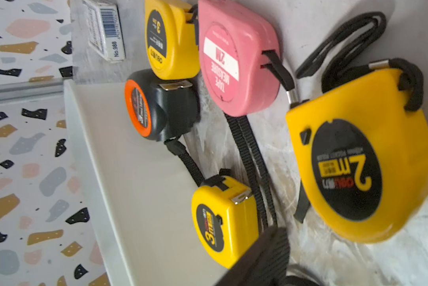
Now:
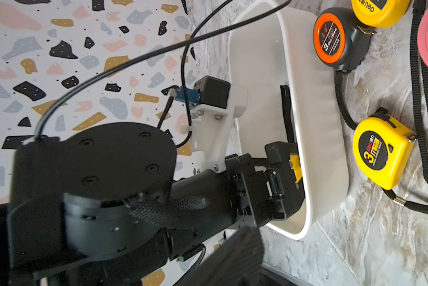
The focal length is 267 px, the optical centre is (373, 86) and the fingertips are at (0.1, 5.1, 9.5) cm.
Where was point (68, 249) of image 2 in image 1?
out of view
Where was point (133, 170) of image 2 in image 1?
out of view
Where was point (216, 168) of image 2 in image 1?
out of view
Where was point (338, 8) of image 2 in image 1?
[139, 71]
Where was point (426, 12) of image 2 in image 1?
[200, 45]
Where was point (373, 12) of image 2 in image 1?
[162, 63]
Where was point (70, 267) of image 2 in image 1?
out of view
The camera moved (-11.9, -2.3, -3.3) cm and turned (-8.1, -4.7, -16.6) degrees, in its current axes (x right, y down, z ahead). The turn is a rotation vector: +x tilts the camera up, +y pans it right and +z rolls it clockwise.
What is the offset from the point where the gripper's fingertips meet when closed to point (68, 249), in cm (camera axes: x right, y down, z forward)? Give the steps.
Same point in image 1: out of view, so can't triangulate
Depth by eye: about 16.4 cm
Right of the camera: about -18.8 cm
Down from the camera: about 9.4 cm
Offset = (right, down, depth) - fingertips = (-18.8, 9.4, 16.4) - (0.1, 5.1, 9.5) = (-18.9, 4.3, 6.9) cm
Between the fingers? no
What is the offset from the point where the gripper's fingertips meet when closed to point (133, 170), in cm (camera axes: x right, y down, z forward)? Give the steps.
Same point in image 1: out of view, so can't triangulate
Depth by eye: about 16.2 cm
Right of the camera: about -14.6 cm
Down from the camera: about 4.8 cm
Offset = (right, down, depth) - fingertips = (-14.6, 4.8, 16.2) - (0.1, 5.1, 9.5) = (-14.7, -0.3, 6.7) cm
Between the fingers? no
